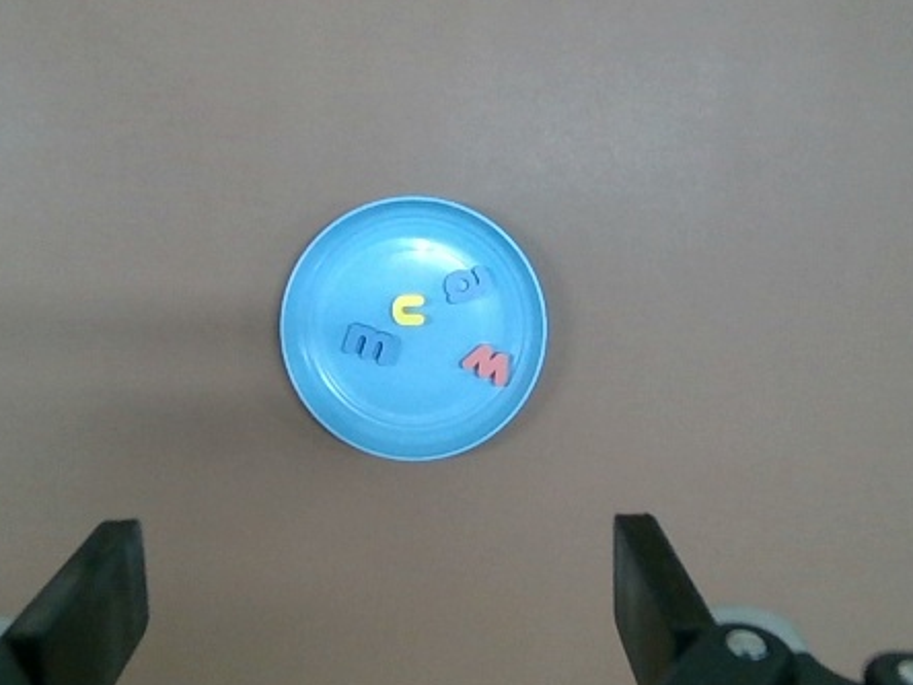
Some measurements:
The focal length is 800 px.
distance camera the blue plate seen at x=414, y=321
Measure in cm. Round it.
=> about 61 cm
